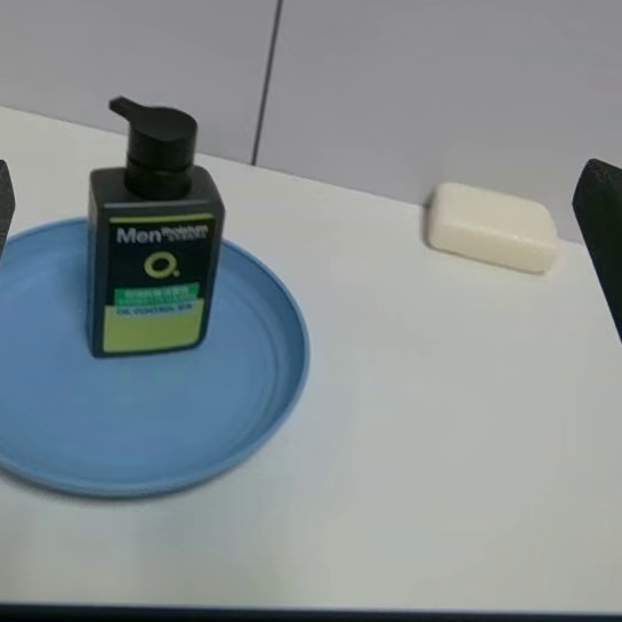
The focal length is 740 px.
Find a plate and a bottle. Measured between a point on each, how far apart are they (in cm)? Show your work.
Plate: at (116, 426), depth ~ 37.0 cm
Bottle: at (158, 212), depth ~ 35.1 cm
Difference across the image ~ 10.9 cm
Depth difference = 37.0 - 35.1 = 1.9 cm
Distance = sqrt(difference across the image**2 + depth difference**2) = sqrt(10.9**2 + 1.9**2) = 11.1 cm
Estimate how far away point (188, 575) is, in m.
0.315
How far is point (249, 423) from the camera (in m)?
0.376
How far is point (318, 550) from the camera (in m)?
0.332
